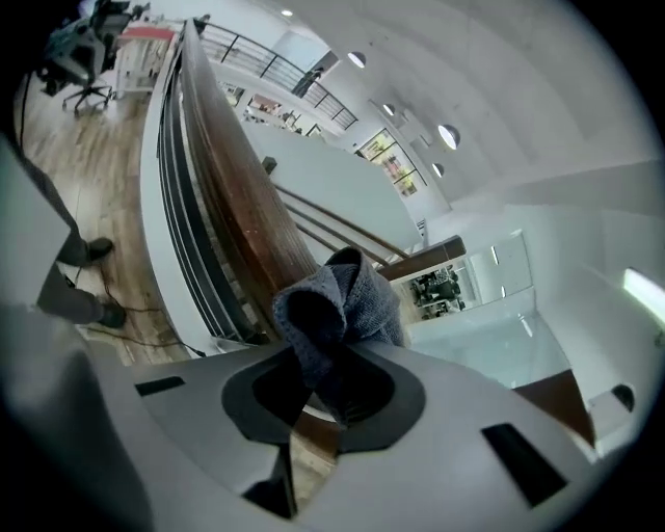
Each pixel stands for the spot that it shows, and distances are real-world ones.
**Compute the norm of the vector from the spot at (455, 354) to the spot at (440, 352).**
0.28 m

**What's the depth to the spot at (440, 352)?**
2.11 m

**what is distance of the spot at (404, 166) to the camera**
5.73 m

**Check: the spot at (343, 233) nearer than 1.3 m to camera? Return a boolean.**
false

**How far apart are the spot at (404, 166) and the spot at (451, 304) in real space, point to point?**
5.68 m

